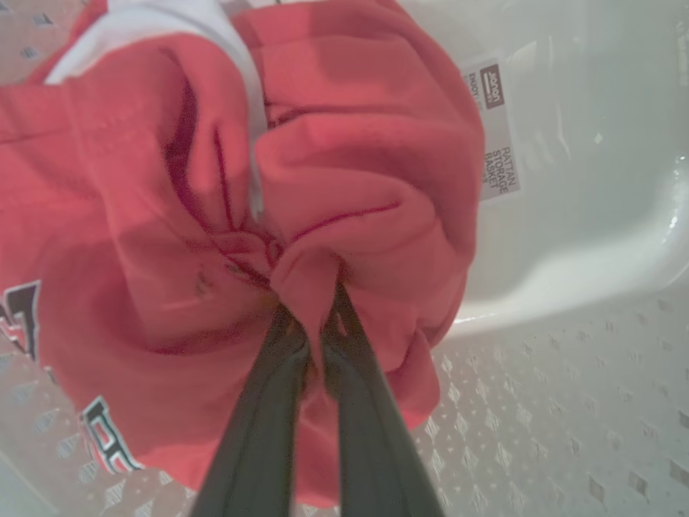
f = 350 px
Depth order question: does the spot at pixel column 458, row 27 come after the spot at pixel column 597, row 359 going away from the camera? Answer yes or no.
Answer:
no
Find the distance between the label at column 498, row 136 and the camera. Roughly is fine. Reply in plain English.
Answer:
Depth: 157 mm.
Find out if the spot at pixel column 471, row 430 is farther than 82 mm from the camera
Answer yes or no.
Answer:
yes
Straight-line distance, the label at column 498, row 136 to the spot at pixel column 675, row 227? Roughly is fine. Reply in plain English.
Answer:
Around 86 mm, point to point.
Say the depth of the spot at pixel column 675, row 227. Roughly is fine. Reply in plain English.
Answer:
Estimated at 155 mm.
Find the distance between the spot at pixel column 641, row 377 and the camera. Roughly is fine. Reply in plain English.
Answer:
Maybe 150 mm.
